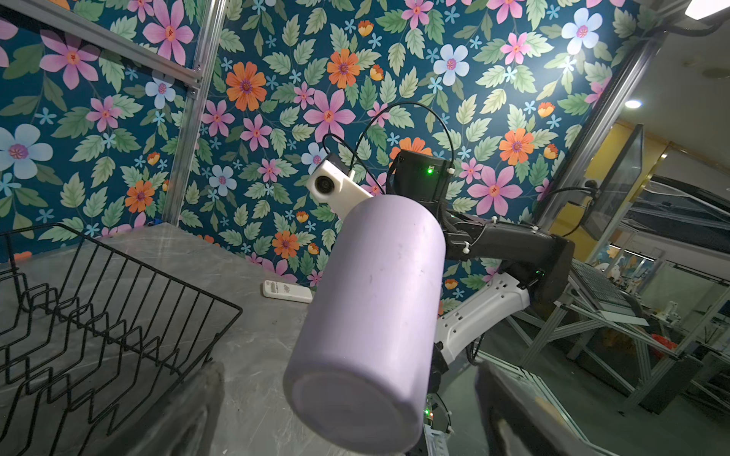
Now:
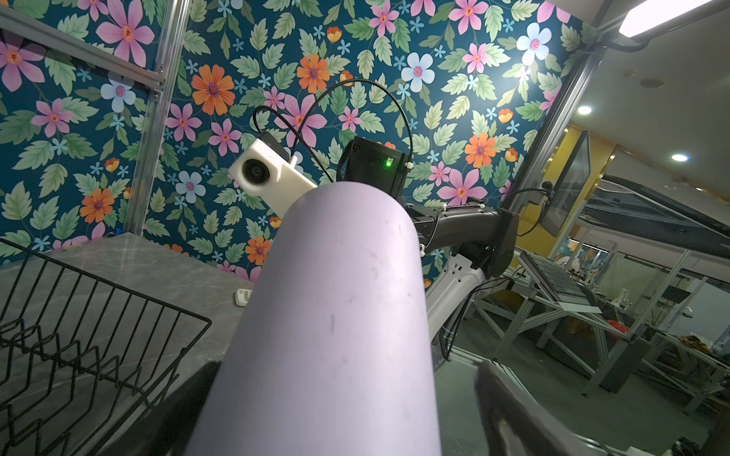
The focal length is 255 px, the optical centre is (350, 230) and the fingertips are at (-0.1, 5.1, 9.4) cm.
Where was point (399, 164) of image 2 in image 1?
[441, 170]
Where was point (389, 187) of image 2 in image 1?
[432, 192]
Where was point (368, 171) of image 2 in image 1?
[413, 178]
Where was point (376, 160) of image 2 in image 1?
[418, 168]
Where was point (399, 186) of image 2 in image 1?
[441, 190]
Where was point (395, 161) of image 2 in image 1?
[437, 168]
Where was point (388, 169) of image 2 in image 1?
[430, 176]
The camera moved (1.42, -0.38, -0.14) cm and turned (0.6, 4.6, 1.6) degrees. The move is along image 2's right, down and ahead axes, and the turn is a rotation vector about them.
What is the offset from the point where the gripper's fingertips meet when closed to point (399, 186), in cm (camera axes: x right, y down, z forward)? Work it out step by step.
Match in image 1: (441, 190)
Lens distortion: small, but non-square pixels can throw off triangulation
Depth: about 30.6 cm
Right of the camera: about 5.8 cm
Down from the camera: about -5.0 cm
Offset = (right, down, depth) - fingertips = (5.8, -5.0, 30.6) - (-0.1, 5.1, 9.4) = (5.9, -10.1, 21.2) cm
Between the fingers? no
